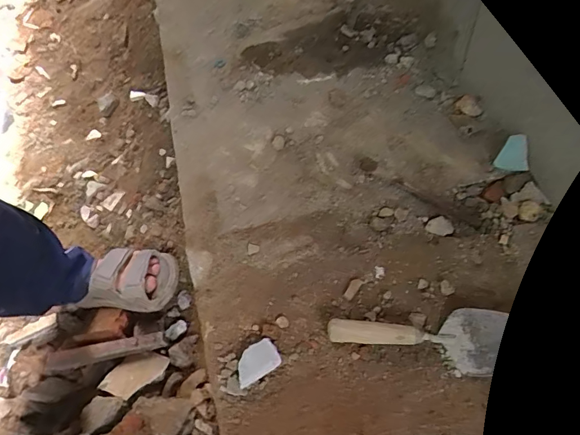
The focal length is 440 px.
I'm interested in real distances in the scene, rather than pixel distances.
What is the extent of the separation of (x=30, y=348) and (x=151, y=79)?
2.357 feet

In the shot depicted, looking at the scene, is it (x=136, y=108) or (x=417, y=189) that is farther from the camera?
(x=136, y=108)

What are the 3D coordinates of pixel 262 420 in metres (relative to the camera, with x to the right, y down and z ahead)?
(-0.037, 0.273, 0.587)

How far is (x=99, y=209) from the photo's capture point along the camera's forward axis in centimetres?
101.5

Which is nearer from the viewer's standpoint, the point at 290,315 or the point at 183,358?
the point at 290,315

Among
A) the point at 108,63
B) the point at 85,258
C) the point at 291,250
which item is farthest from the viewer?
the point at 108,63

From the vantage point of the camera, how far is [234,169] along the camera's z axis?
0.811 meters

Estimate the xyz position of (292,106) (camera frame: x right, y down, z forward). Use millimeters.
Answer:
(5, -229, 900)

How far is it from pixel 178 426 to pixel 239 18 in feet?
3.163

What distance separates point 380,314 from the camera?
66.1 cm

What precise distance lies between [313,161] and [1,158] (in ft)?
2.758

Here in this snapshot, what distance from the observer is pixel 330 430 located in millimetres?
580

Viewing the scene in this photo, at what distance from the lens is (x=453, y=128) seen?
0.869 m

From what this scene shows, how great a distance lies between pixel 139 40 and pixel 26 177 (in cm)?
48.6

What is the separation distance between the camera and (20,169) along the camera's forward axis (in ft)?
3.585

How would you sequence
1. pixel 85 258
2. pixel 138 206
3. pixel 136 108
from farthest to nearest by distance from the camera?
pixel 136 108
pixel 138 206
pixel 85 258

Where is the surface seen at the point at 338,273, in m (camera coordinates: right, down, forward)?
(0.078, 0.089, 0.697)

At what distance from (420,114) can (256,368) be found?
608 mm

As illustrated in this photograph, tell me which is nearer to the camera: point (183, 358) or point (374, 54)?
point (183, 358)

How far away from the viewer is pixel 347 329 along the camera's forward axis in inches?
24.21

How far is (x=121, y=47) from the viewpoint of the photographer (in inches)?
50.37

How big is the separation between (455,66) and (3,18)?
141.8 cm

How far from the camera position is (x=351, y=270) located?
0.701 m
